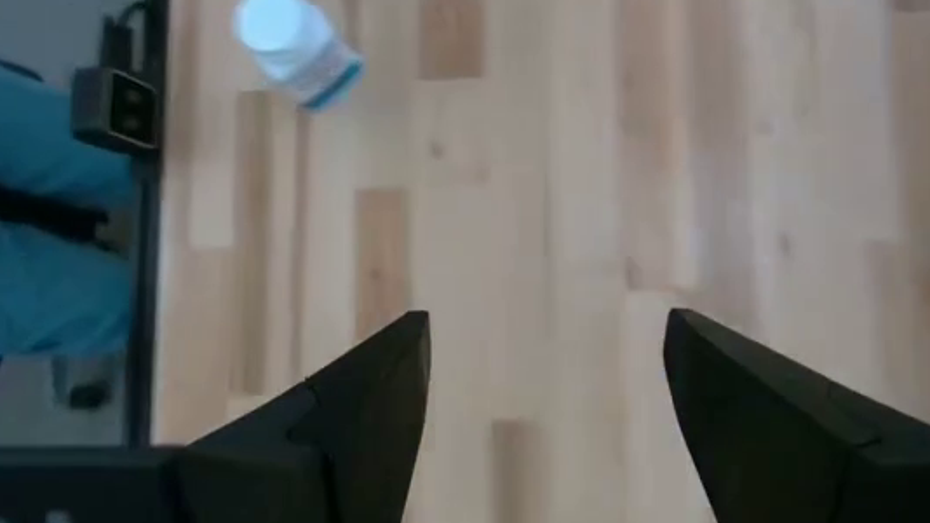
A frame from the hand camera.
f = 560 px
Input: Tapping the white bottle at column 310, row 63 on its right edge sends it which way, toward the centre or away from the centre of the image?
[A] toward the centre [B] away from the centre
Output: [B]
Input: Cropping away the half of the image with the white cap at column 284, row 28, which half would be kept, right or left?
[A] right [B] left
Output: [A]
